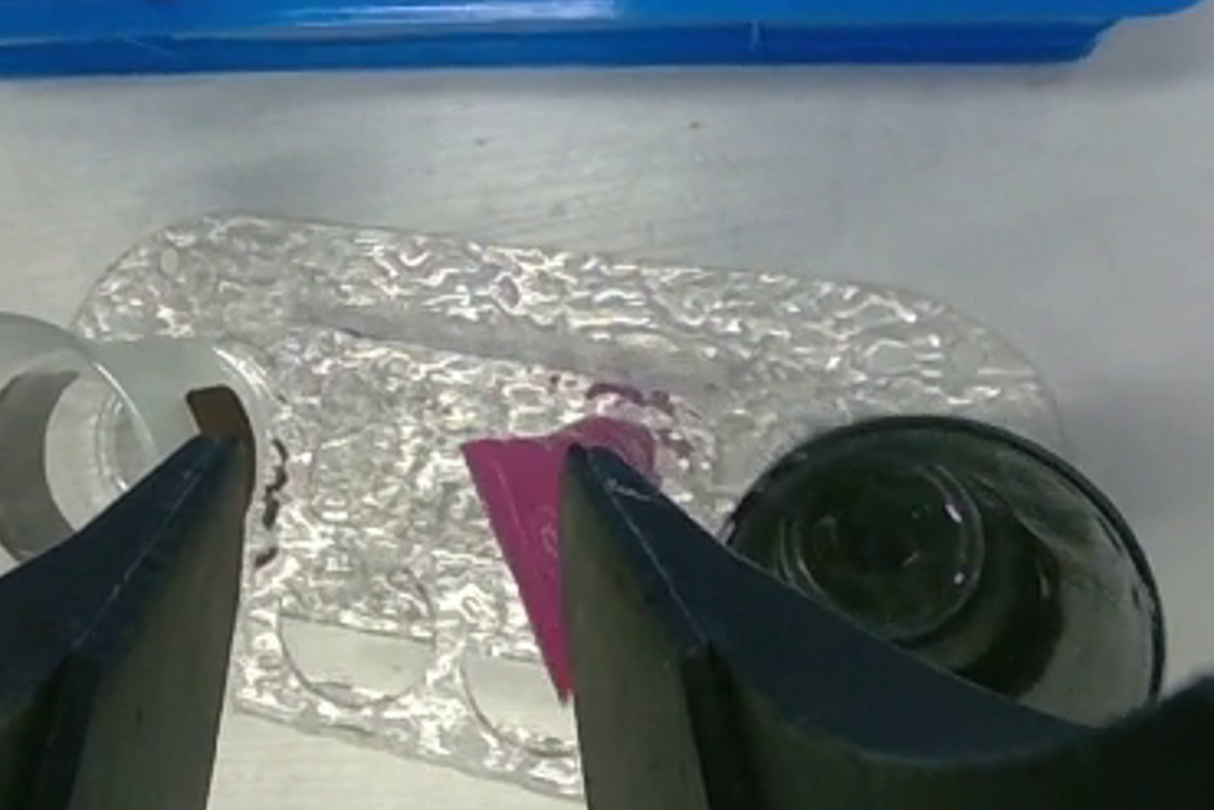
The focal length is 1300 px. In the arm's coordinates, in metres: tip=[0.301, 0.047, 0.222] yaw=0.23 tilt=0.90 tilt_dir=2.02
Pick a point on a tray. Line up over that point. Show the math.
Tray: pixel (821, 342)
Spot straight below the gripper: (608, 373)
Gap right in the picture ≈ 0.058 m
Gap up in the picture ≈ 0.009 m
Picture right, in the arm's axes = (cos(yaw), sin(yaw)) = (cos(0.23), sin(0.23)) = (0.974, 0.228)
Picture up, in the arm's axes = (-sin(yaw), cos(yaw)) = (-0.228, 0.974)
Move = gap right × picture right + gap up × picture up = 0.058 × (0.974, 0.228) + 0.009 × (-0.228, 0.974) = (0.054, 0.022) m
Target = tip + move = (0.301, 0.047) + (0.054, 0.022) = (0.355, 0.069) m
Length of the move = √(0.054² + 0.022²) = 0.058 m
Lined up before moving (within 0.02 m)? 0.058 ≥ 0.02, so no
